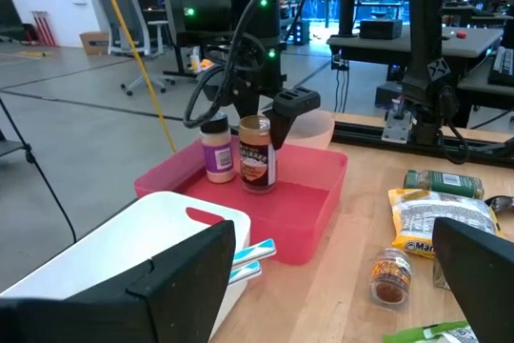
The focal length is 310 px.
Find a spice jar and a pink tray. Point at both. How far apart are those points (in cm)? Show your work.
Spice jar: at (215, 129), depth ≈ 47.4 cm
Pink tray: at (288, 212), depth ≈ 45.5 cm
Gap across the image ≈ 17.0 cm
Depth gap = 47.4 - 45.5 = 1.9 cm
Straight-line distance = √(gap across the image² + depth gap²) = √(17.0² + 1.9²) = 17.1 cm
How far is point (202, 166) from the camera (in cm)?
52.8
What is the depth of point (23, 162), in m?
2.316
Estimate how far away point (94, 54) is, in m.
5.279
